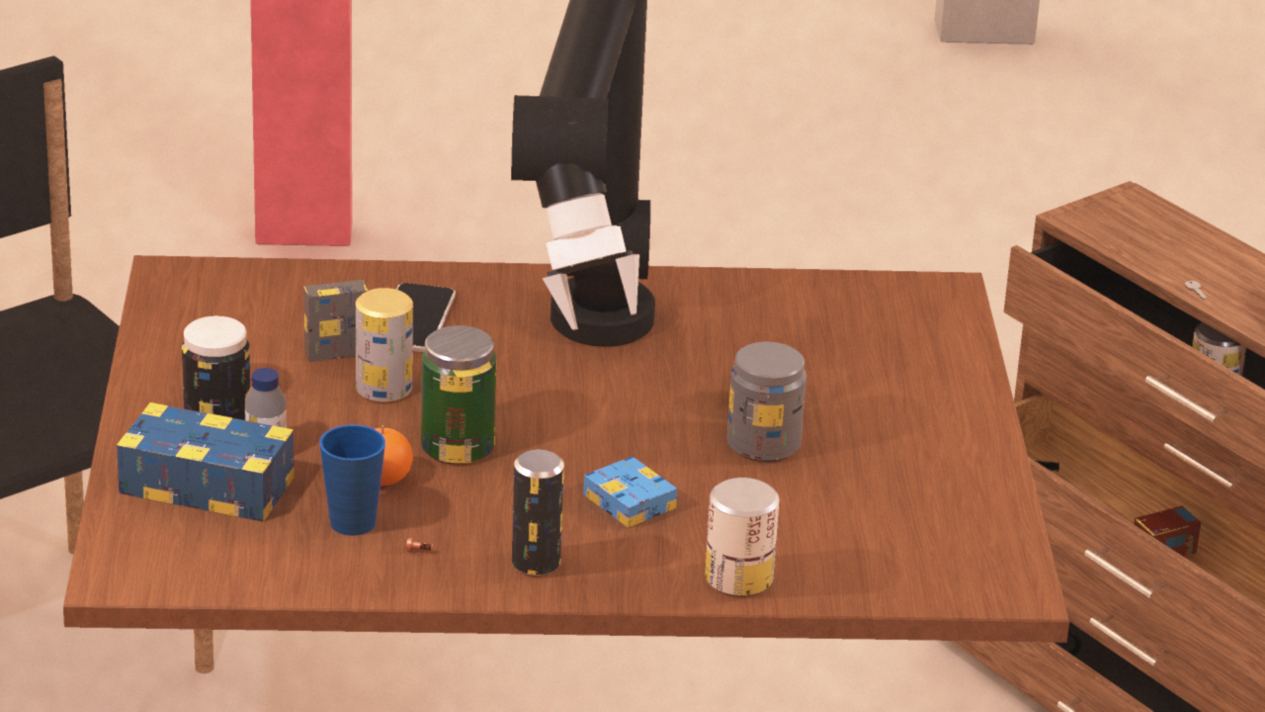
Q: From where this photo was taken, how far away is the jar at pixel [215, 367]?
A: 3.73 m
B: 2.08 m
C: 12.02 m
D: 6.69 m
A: A
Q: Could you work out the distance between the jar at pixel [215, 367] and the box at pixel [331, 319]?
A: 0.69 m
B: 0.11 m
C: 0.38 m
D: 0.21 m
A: D
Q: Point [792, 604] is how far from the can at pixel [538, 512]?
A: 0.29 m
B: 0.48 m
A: A
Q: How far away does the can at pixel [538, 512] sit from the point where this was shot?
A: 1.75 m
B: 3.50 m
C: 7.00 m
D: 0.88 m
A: B
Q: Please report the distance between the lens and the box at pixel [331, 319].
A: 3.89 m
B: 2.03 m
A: A
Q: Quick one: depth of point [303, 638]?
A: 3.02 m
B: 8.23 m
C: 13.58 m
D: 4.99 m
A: D
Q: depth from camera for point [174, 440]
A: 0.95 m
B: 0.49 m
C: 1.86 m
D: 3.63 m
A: D
